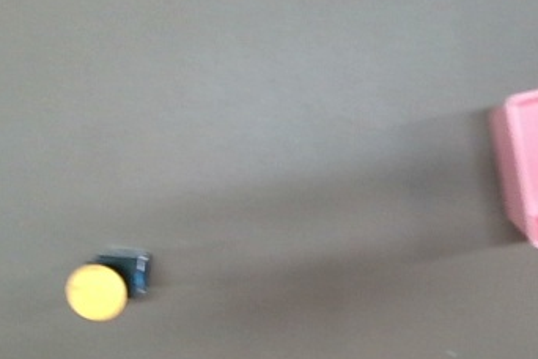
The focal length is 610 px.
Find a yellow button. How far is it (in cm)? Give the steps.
Location: (96, 288)
Edges: (66, 292), (128, 292)
Span in pixels = 128 − 66 = 62 px
Physical span ≈ 4.2 cm
Distance from the camera = focal length × physical span / span in pixels = 610 × 4.2 / 62 = 41.3 cm
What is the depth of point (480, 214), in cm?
49.1
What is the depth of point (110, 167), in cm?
48.8
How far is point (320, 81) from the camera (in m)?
0.482
